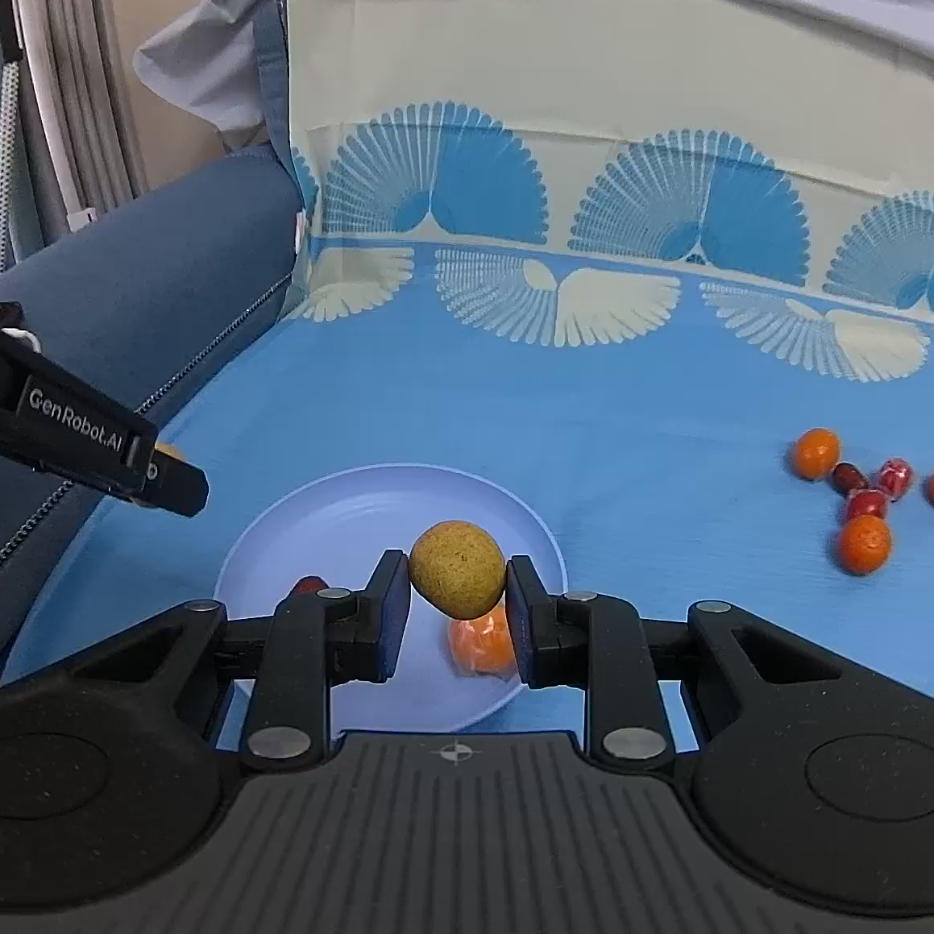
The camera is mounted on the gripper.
[request] i need the depth for the smaller yellow-tan fruit at [456, 561]
(Unit: cm) Format: JSON
[reply] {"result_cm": 13.6}
[request] Width of the smaller yellow-tan fruit at [456, 561] please. (Unit: cm) Format: JSON
[reply] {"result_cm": 2.4}
[request] Range to the orange fruit at [864, 546] in cm? Format: JSON
[reply] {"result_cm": 31.7}
